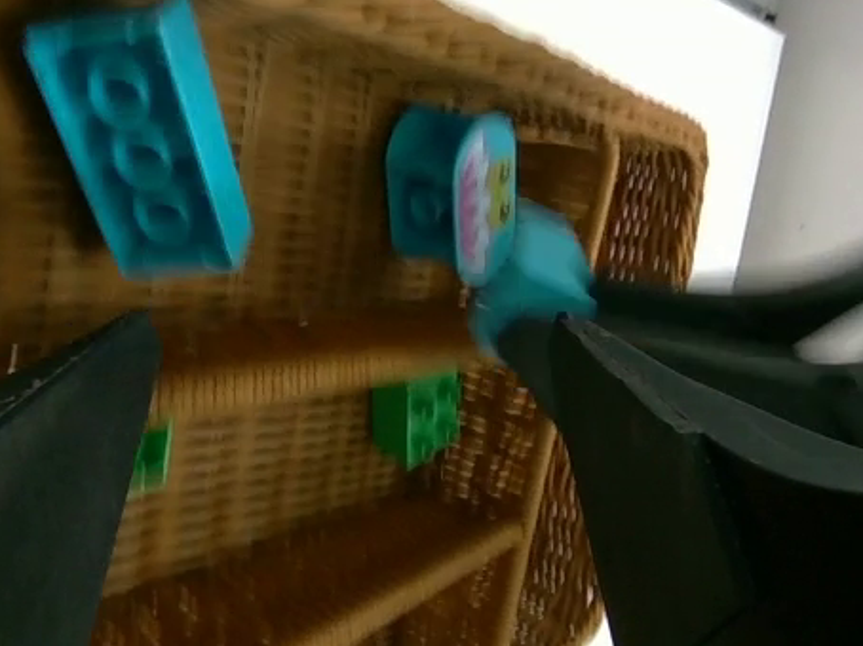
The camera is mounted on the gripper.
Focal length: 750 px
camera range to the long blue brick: 0.16 m.
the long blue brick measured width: 0.04 m.
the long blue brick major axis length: 0.06 m.
